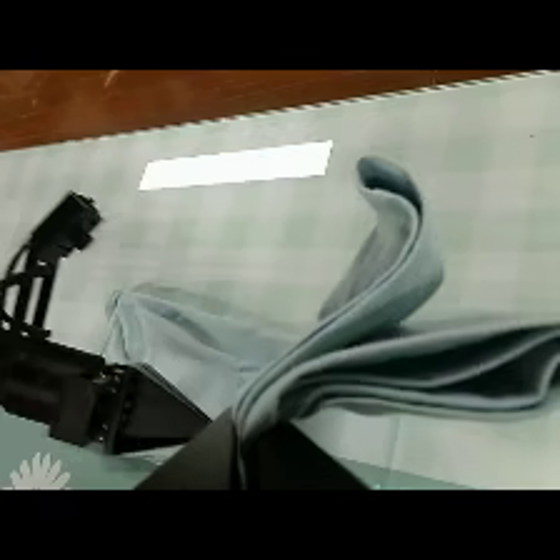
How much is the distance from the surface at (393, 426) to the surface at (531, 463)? 10.3 cm
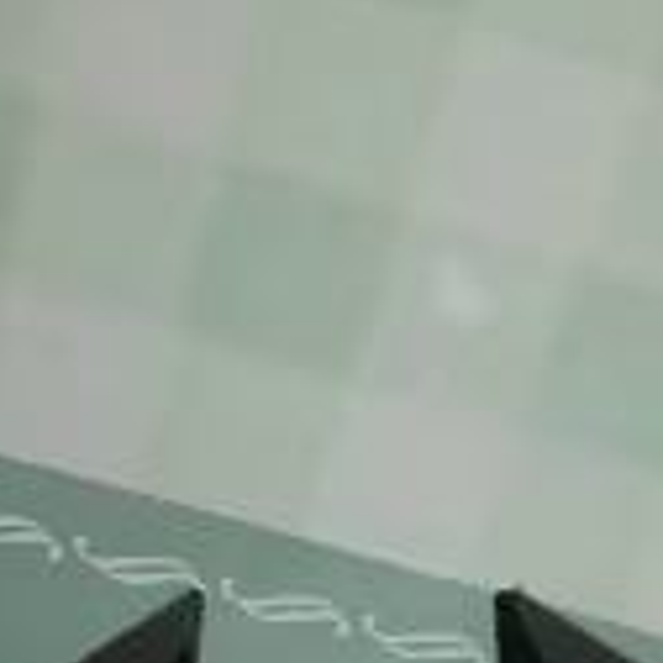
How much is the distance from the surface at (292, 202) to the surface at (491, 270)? 4.8 cm
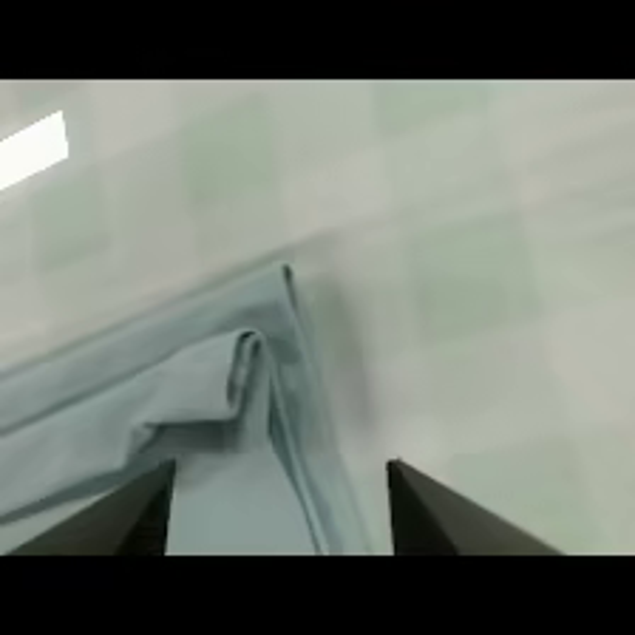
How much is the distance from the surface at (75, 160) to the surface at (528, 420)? 23.0 cm
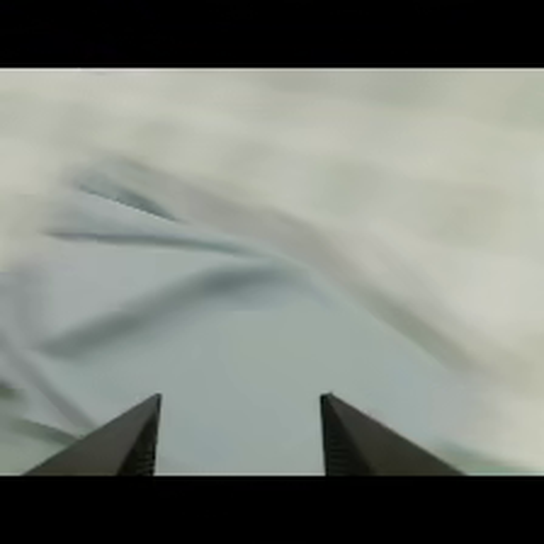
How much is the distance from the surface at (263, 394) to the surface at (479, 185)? 18.8 cm
